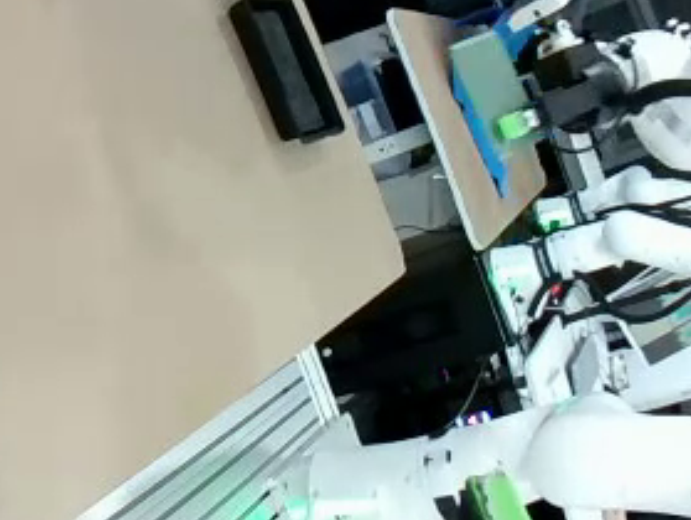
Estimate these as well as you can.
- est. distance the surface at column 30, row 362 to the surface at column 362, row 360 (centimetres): 190
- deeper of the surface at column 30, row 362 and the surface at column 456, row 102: surface at column 456, row 102
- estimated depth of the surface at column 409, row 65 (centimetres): 204
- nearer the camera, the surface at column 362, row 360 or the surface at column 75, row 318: surface at column 75, row 318
